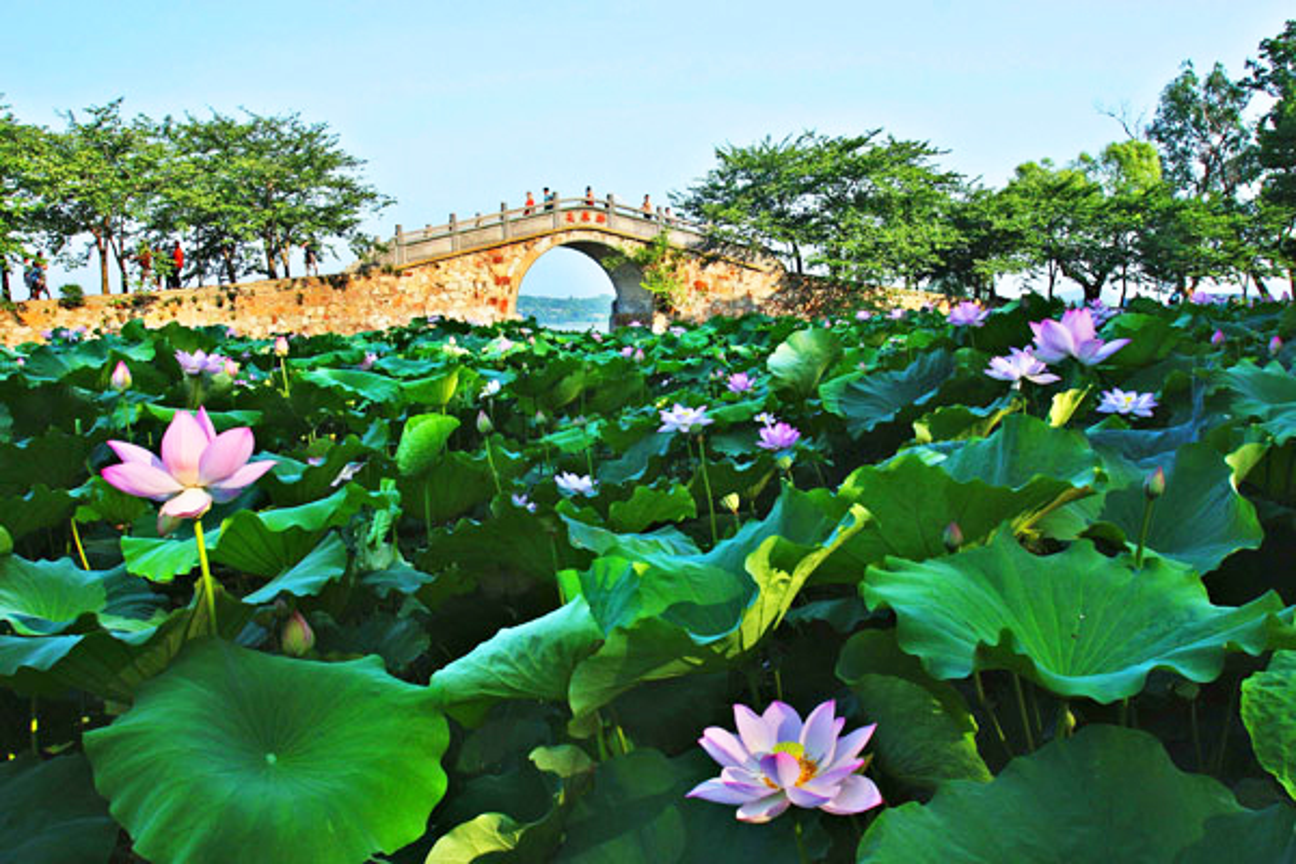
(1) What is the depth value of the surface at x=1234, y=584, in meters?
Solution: 1.367
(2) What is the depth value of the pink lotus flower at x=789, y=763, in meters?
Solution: 1.261
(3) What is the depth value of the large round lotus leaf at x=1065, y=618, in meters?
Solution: 1.307
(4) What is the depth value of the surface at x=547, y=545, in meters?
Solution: 1.359
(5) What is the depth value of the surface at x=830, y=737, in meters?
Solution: 1.272
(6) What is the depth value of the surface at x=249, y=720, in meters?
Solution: 1.290
